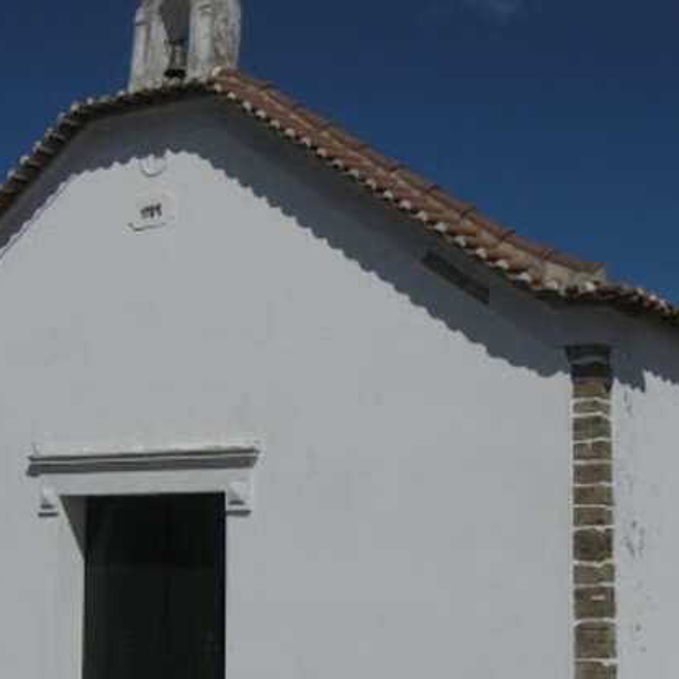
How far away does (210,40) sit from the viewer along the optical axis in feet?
34.1

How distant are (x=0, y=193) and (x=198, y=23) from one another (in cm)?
209

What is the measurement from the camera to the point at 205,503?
955 centimetres

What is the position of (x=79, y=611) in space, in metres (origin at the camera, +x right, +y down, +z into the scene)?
(-1.97, 2.06, 9.94)

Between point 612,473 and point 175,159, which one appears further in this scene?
point 175,159

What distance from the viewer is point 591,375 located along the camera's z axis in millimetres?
7886

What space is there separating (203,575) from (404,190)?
124 inches

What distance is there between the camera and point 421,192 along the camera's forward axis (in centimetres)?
893

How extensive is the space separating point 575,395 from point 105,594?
13.5 feet

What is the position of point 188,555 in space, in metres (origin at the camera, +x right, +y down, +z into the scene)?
(-1.10, 1.58, 9.56)

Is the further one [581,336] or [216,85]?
[216,85]

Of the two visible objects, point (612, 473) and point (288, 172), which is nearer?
point (612, 473)

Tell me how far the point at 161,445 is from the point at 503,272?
2991mm

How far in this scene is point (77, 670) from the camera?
9863 mm

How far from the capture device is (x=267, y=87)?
9.85 m

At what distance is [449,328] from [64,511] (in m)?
3.49

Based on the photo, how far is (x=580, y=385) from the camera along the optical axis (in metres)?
7.92

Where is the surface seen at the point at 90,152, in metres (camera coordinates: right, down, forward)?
(-1.96, -1.47, 10.45)

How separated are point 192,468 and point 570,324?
297 cm

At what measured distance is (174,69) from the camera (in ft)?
35.2

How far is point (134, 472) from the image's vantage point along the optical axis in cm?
961
